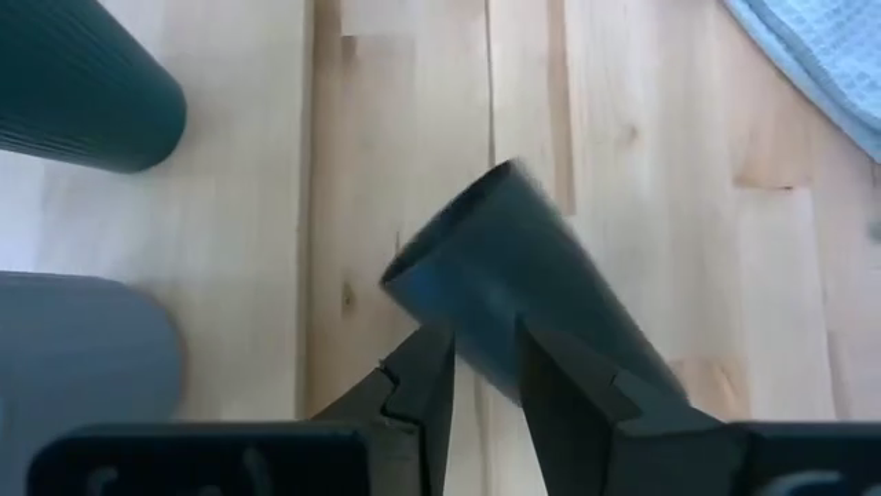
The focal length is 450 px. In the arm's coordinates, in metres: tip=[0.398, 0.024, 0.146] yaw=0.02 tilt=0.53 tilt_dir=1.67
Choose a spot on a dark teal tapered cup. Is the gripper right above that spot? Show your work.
Dark teal tapered cup: pixel (92, 105)
Where the gripper would land: (480, 331)
Error right in the image ≈ -0.137 m
Error up in the image ≈ 0.079 m
Image right, in the arm's axes = (cos(yaw), sin(yaw)) = (cos(0.02), sin(0.02)) = (1.000, 0.020)
Image up, in the arm's axes = (-sin(yaw), cos(yaw)) = (-0.020, 1.000)
Move = error right × image right + error up × image up = -0.137 × (1.000, 0.020) + 0.079 × (-0.020, 1.000) = (-0.139, 0.076) m
New position = tip + move = (0.398, 0.024) + (-0.139, 0.076) = (0.259, 0.100) m
Length of the move = √((-0.139)² + 0.076²) = 0.158 m
Lined up (within 0.02 m)? 0.158 ≥ 0.02, so no
